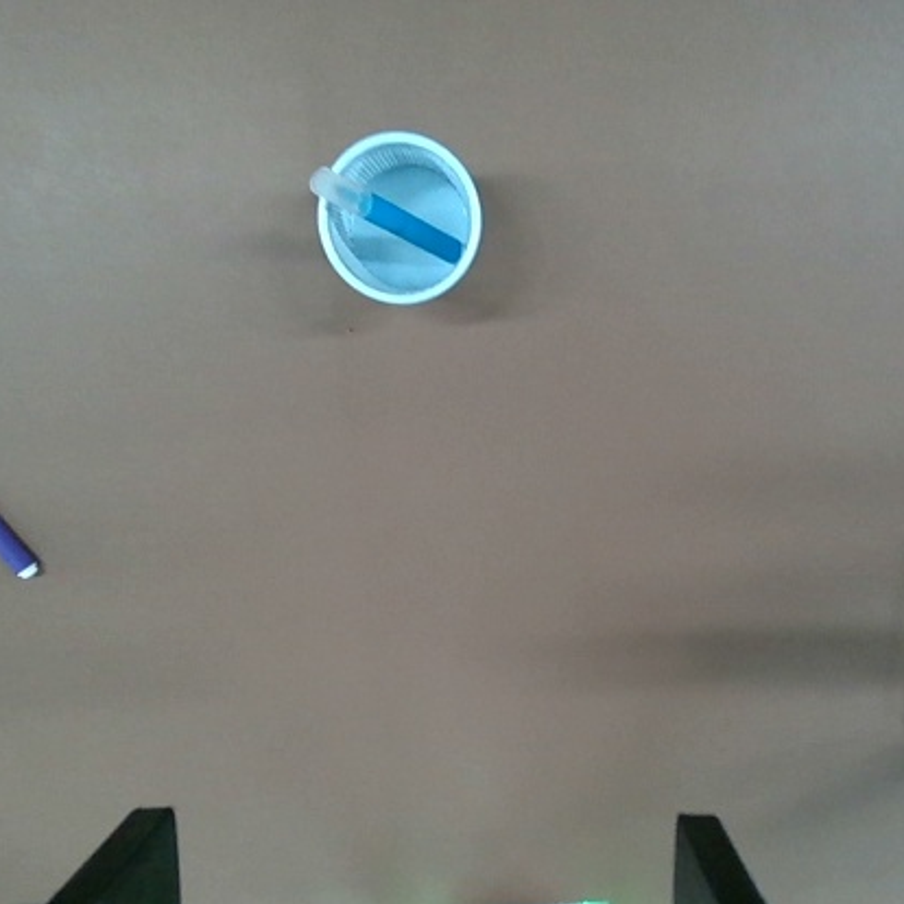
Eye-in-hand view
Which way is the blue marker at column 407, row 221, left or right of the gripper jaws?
Left

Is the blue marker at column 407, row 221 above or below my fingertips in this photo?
Above

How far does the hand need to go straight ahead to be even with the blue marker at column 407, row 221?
0.363m

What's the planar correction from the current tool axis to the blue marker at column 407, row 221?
Left 0.035m, up 0.201m

